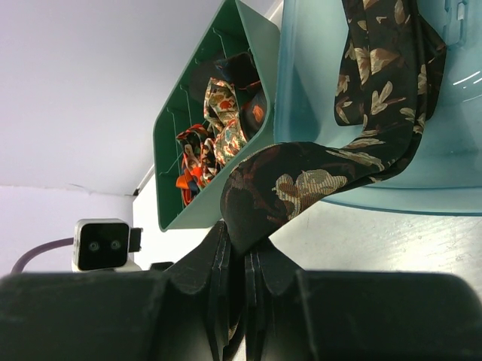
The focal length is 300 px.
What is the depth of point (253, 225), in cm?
10.5
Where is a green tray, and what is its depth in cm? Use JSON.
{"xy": [261, 37], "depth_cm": 34.6}
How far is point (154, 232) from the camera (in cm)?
74.0
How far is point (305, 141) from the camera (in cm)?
32.8
